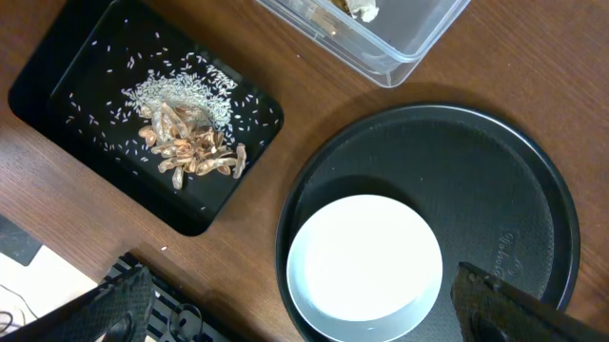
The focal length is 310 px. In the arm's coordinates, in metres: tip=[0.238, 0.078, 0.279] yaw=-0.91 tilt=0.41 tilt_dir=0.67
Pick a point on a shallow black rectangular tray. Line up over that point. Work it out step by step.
Shallow black rectangular tray: at (64, 88)
Spot straight below the gripper: (306, 188)
Offset right in the image: about -0.302 m
Offset up in the image: about 0.120 m
Image right, in the arm's axes = (cos(yaw), sin(yaw)) = (cos(-0.91), sin(-0.91)) = (0.614, -0.790)
Image up, in the arm's axes = (-sin(yaw), cos(yaw)) = (0.790, 0.614)
Move = offset right * image right + offset up * image up = -0.302 * (0.614, -0.790) + 0.120 * (0.790, 0.614) = (-0.091, 0.312) m
New position = tip + move = (0.238, 0.078) + (-0.091, 0.312) = (0.147, 0.390) m
Length of the move = sqrt((-0.091)^2 + 0.312^2) = 0.325 m
Lined up to begin with (within 0.02 m)? 0.325 >= 0.02, so no
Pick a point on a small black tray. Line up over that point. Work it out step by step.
Small black tray: at (434, 156)
Spot straight below the gripper: (306, 188)
Offset right in the image: about 0.157 m
Offset up in the image: about 0.040 m
Image right, in the arm's axes = (cos(yaw), sin(yaw)) = (cos(-0.91), sin(-0.91)) = (0.614, -0.790)
Image up, in the arm's axes = (-sin(yaw), cos(yaw)) = (0.790, 0.614)
Move = offset right * image right + offset up * image up = 0.157 * (0.614, -0.790) + 0.040 * (0.790, 0.614) = (0.128, -0.099) m
New position = tip + move = (0.238, 0.078) + (0.128, -0.099) = (0.366, -0.021) m
Length of the move = sqrt(0.128^2 + (-0.099)^2) = 0.162 m
Lined up to begin with (within 0.02 m)? 0.162 >= 0.02, so no
